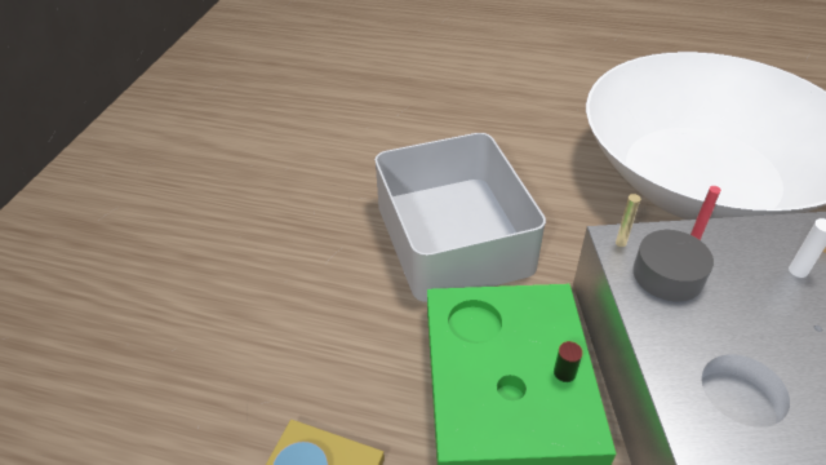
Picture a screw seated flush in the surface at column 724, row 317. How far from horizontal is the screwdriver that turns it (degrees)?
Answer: 90
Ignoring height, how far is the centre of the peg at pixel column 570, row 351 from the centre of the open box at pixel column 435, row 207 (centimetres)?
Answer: 18
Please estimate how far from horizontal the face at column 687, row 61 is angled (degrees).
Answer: 64
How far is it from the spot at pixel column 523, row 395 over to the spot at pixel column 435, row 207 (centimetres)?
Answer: 22
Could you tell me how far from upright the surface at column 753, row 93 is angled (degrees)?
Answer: 37
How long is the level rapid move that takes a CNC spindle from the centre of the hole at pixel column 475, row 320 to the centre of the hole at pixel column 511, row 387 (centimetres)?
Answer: 6
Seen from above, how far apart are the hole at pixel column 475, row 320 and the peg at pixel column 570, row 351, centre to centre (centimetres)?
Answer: 8
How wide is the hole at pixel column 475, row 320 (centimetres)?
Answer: 4
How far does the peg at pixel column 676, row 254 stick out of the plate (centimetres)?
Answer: 2
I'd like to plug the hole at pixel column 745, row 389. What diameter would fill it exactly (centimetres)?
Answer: 5
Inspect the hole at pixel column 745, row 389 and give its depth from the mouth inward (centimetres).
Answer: 2
